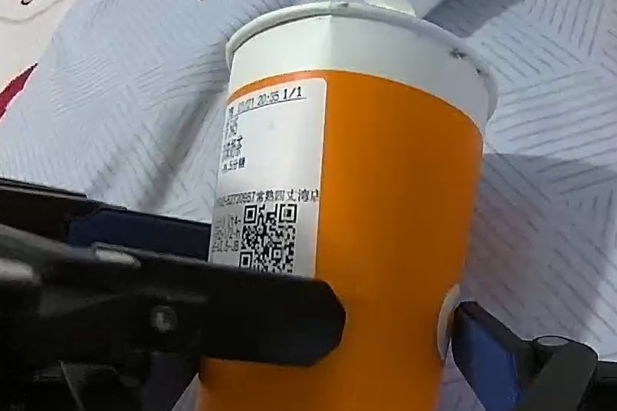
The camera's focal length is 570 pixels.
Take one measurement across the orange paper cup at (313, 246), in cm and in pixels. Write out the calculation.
Actual span ≈ 5.8 cm
Edge pixels: (212, 238), (464, 260)
Span in pixels = √((464 - 212)² + (260 - 238)²) = 253 px
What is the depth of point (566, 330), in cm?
16.8
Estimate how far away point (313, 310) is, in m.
0.109
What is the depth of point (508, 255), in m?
0.187
